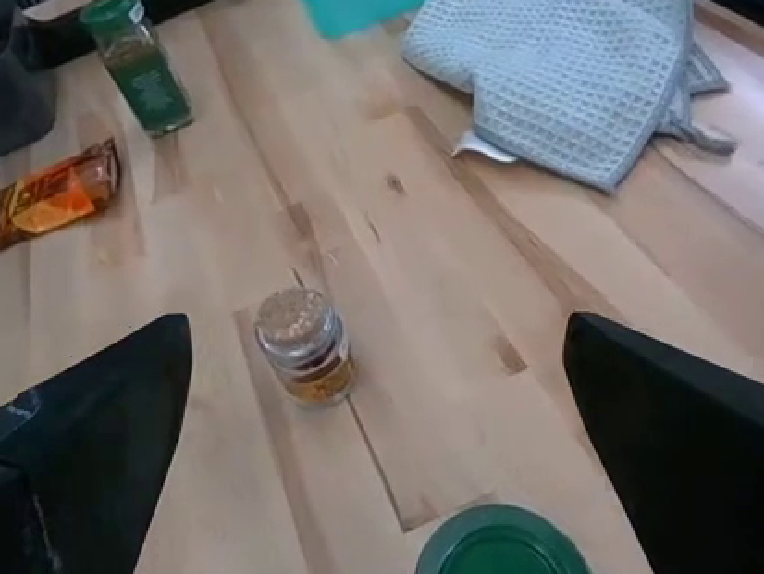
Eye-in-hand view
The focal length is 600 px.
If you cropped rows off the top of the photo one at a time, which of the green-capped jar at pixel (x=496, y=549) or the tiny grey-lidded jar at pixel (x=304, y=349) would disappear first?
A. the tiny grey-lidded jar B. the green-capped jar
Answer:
A
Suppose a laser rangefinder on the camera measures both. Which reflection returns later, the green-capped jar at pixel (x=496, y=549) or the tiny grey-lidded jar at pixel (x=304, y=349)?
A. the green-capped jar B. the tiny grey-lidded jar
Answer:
B
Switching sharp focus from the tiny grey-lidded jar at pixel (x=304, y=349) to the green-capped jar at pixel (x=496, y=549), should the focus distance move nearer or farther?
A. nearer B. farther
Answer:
A
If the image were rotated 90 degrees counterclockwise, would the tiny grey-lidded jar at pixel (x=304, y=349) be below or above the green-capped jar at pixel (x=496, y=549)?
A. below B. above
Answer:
A
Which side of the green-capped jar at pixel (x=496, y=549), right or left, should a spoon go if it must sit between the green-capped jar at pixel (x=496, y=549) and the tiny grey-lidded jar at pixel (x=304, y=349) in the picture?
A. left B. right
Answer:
A
